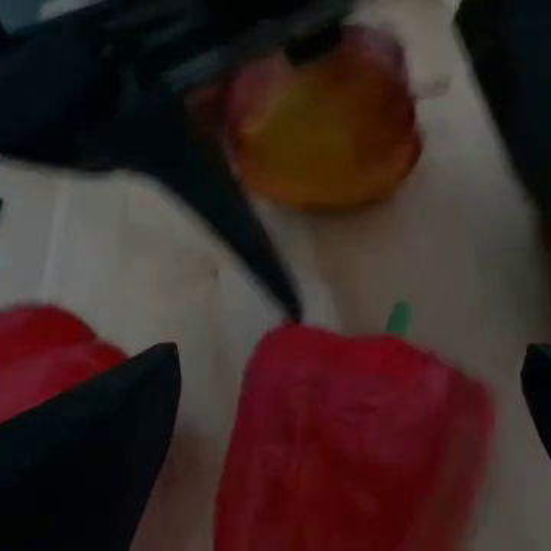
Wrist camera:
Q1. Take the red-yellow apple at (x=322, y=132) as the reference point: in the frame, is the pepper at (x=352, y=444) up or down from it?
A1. down

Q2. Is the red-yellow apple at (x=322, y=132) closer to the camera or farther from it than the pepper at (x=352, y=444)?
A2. farther

